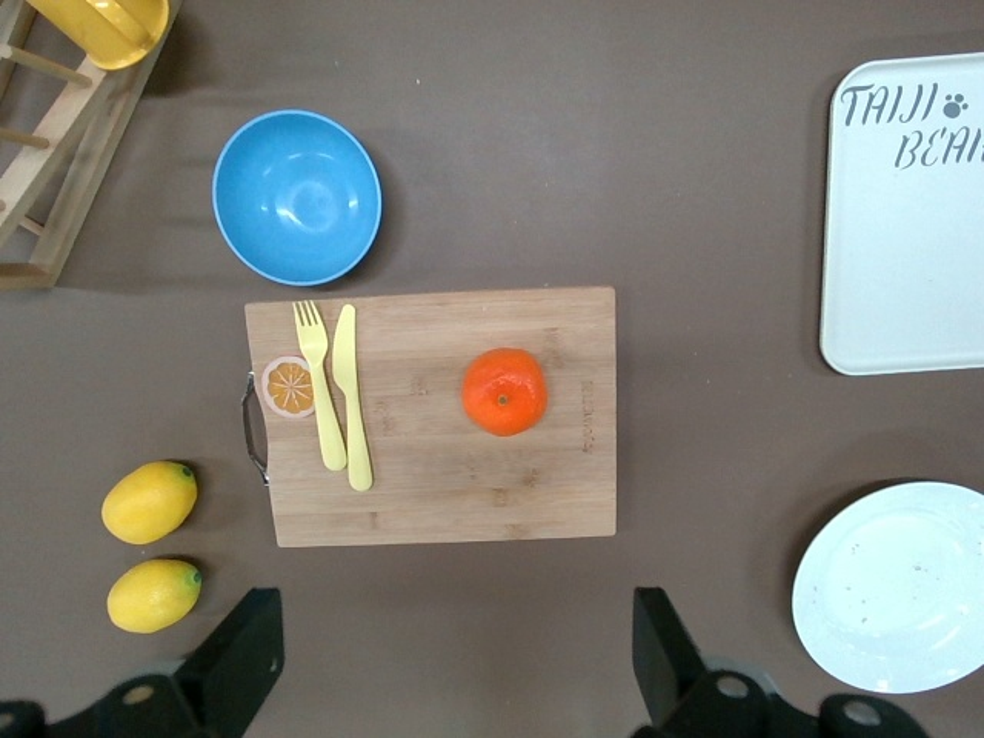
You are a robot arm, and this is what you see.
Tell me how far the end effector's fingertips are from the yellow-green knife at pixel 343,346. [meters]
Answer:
0.401 meters.
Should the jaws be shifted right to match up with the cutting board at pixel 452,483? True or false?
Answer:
False.
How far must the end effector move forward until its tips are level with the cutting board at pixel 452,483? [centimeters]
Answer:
39.5 centimeters.
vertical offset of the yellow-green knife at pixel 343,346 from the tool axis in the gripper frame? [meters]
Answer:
Up 0.056 meters.
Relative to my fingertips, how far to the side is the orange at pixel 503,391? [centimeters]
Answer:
Right 1.5 centimeters.
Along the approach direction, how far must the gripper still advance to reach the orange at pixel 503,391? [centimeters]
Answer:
32.3 centimeters.
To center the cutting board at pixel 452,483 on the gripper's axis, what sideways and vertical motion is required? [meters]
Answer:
Left 0.032 meters and down 0.075 meters.
